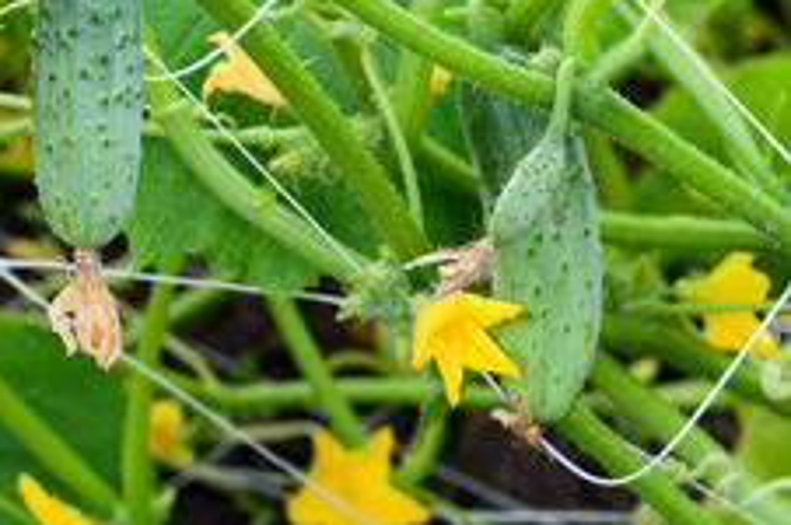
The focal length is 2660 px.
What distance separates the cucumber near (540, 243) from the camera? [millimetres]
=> I'd estimate 741 millimetres.
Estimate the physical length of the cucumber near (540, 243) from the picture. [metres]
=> About 0.086 metres, I think.
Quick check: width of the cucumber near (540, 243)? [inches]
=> It measures about 1.2 inches.
